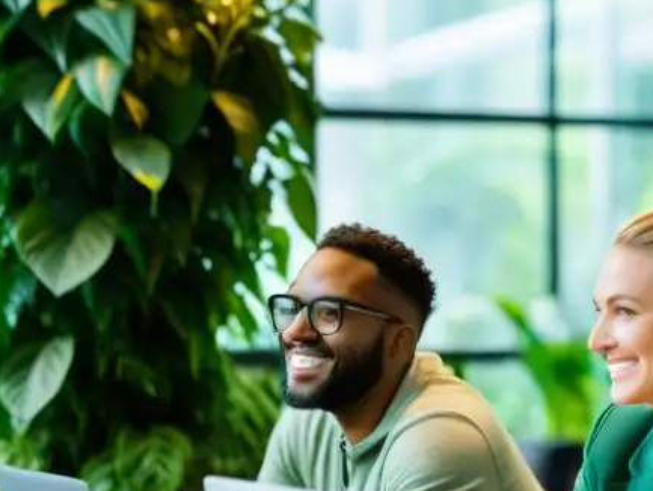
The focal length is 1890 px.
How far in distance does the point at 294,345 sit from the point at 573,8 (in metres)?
5.83

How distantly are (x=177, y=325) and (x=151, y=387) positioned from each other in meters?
0.15

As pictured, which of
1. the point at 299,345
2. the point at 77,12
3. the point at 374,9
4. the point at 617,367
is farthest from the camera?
the point at 374,9

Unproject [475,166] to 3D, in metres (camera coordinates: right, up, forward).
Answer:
(0.67, 0.35, 8.46)

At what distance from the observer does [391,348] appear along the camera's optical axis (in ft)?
10.0

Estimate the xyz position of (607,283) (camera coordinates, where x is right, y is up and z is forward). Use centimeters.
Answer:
(38, -5, 256)

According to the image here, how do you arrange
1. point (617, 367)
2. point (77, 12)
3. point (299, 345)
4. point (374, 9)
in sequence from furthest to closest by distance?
1. point (374, 9)
2. point (77, 12)
3. point (299, 345)
4. point (617, 367)

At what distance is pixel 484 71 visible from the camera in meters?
8.45

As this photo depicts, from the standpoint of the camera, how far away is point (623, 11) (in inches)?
342

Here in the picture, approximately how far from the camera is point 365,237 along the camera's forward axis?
3.12m

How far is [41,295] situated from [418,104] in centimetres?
429

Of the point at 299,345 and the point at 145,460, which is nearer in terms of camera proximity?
the point at 299,345

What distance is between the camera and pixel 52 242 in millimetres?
4123

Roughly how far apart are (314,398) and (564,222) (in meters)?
5.70

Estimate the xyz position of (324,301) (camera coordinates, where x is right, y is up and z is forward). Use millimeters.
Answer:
(-2, -90, 3044)

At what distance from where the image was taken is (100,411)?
4.31m

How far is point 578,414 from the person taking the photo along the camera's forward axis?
7.93 m

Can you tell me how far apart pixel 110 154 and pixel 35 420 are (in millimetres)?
627

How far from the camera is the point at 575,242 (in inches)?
340

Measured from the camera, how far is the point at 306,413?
3.34 metres

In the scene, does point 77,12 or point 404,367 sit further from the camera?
point 77,12

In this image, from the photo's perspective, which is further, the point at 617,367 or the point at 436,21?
the point at 436,21

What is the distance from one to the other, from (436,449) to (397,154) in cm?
550
